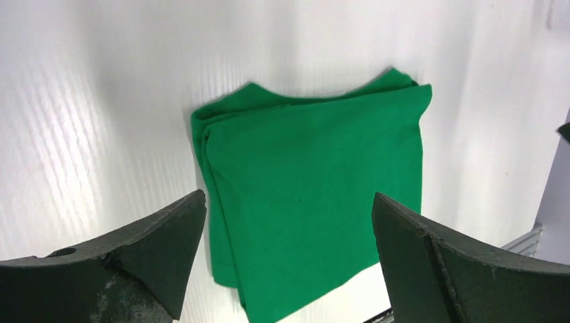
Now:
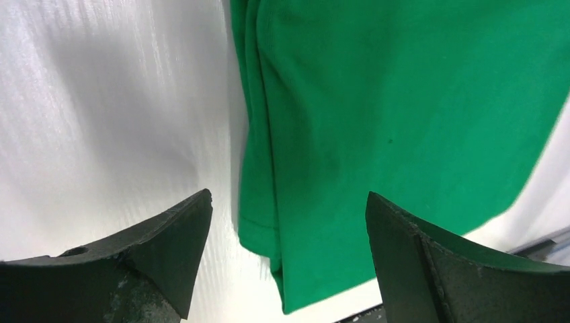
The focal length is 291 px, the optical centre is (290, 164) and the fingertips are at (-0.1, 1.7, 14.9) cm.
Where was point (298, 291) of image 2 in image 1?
[258, 313]
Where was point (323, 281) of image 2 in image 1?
[276, 303]
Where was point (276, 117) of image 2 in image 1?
[225, 197]
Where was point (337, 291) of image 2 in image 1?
[290, 311]
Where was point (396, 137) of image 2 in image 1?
[303, 197]
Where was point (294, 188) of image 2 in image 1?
[241, 237]
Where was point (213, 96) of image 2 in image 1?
[188, 190]
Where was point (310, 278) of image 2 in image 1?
[265, 301]
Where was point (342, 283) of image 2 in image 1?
[292, 304]
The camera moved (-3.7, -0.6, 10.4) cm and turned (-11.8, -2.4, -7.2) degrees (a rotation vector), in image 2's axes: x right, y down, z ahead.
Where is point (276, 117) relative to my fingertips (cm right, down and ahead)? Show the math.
Match in image 1: (225, 197)
Lens distortion: small
Without the rotation = (225, 197) rotated by (11.8, 2.4, 7.2) degrees = (238, 129)
Parallax in x = 238 − 276 = -38 px
Pixels from centre = 238 − 290 = -52 px
Depth = (focal length × move right − pixels from centre × move ahead) ÷ parallax = (291 × (-3.7) − (-52) × 10.4) ÷ (-38) = (-1076.7 − (-540.8)) ÷ (-38) = -535.9 ÷ (-38) = 14.1 cm
Right of the camera = (x − centre x) × depth ÷ focal length = (276 − 290) × 14.1 ÷ 291 = -0.7 cm
Down from the camera = (y − centre y) × depth ÷ focal length = (117 − 164) × 14.1 ÷ 291 = -2.3 cm
Offset = (right, down, depth) − fingertips = (-0.7, -2.3, 14.1) − (-0.1, 1.7, 14.9) = (-0.6, -4.0, -0.8) cm
Would closing now pinch that exact spot? no
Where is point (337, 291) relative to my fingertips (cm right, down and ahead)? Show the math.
Match in image 1: (290, 311)
Lens distortion: small
Without the rotation = (290, 311) rotated by (11.8, 2.4, 7.2) degrees = (288, 242)
Parallax in x = 288 − 337 = -49 px
Pixels from centre = 288 − 290 = -2 px
Depth = (focal length × move right − pixels from centre × move ahead) ÷ parallax = (291 × (-3.7) − (-2) × 10.4) ÷ (-49) = (-1076.7 − (-20.8)) ÷ (-49) = -1055.9 ÷ (-49) = 21.5 cm
Right of the camera = (x − centre x) × depth ÷ focal length = (337 − 290) × 21.5 ÷ 291 = 3.5 cm
Down from the camera = (y − centre y) × depth ÷ focal length = (291 − 164) × 21.5 ÷ 291 = 9.4 cm
Offset = (right, down, depth) − fingertips = (3.5, 9.4, 21.5) − (-0.1, 1.7, 14.9) = (3.6, 7.7, 6.6) cm
Would closing now pinch that exact spot? no
